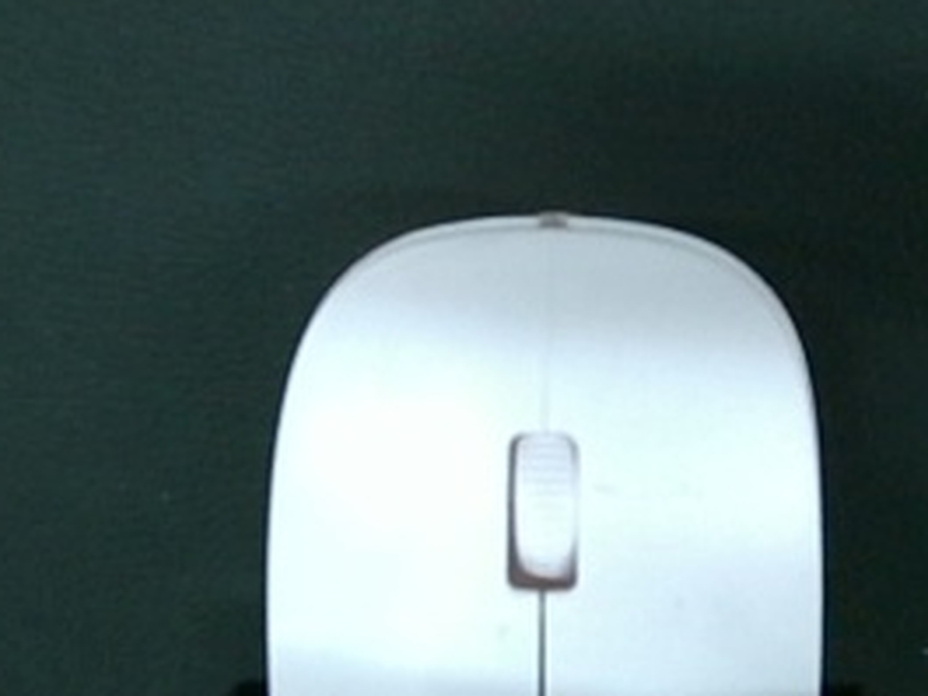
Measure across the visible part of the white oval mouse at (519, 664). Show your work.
True size: about 5.9 cm
Opposite edges: (271, 664), (821, 664)
Size in pixels = 821 - 271 = 550 px
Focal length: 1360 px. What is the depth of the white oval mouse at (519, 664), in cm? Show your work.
Distance from the camera = focal length * true size / size in pixels = 1360 * 5.9 / 550 = 14.6 cm
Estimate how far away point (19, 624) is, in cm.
18.4
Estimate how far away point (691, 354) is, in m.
0.141
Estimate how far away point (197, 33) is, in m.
0.168
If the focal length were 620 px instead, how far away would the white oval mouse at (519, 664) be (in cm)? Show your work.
Distance from the camera = focal length * true size / size in pixels = 620 * 5.9 / 550 = 6.7 cm
